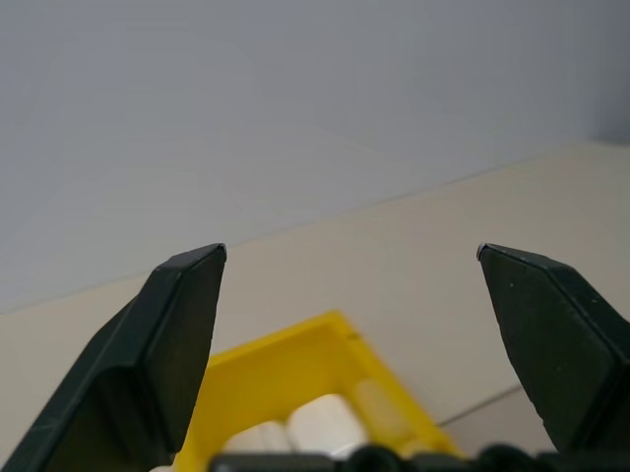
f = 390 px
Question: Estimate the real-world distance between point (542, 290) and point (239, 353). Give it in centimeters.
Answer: 18.9

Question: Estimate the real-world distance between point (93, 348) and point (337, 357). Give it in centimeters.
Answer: 20.6

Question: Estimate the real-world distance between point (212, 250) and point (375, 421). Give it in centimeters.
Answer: 18.1

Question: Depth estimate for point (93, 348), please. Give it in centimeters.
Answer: 6.1

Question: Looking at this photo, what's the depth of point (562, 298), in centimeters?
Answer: 7.0

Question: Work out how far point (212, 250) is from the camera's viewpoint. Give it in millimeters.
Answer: 91

